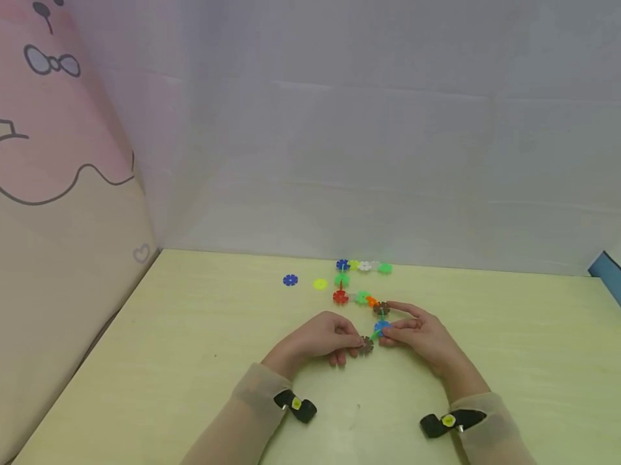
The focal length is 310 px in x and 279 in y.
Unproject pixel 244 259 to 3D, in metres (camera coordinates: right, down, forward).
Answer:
(-0.152, 0.070, 0.725)

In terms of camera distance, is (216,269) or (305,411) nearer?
(305,411)

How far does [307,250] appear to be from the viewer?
69.1 cm

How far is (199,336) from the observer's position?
59.0 cm

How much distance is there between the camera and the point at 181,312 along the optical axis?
628mm

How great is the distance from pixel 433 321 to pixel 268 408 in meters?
0.299

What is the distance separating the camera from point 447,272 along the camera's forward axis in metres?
0.659

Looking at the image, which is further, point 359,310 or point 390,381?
point 359,310

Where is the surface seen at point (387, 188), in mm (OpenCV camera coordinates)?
(144, -91, 572)

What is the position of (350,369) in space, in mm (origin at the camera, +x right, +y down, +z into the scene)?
(70, 262, 529)

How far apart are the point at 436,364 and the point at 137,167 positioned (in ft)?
2.325

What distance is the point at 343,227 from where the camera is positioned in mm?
637

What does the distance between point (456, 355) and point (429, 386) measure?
83mm

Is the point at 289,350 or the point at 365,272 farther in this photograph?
the point at 365,272

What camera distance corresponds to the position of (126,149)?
638 mm

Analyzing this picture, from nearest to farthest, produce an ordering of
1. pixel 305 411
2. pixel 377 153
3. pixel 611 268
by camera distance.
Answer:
pixel 305 411
pixel 377 153
pixel 611 268

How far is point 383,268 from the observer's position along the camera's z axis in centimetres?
66.5

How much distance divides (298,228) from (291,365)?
30.0cm

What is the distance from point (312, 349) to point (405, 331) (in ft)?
0.530

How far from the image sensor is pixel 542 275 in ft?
2.104

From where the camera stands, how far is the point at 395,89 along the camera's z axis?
0.450 meters

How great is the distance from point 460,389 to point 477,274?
291 mm

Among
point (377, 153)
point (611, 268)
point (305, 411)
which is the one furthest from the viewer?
point (611, 268)
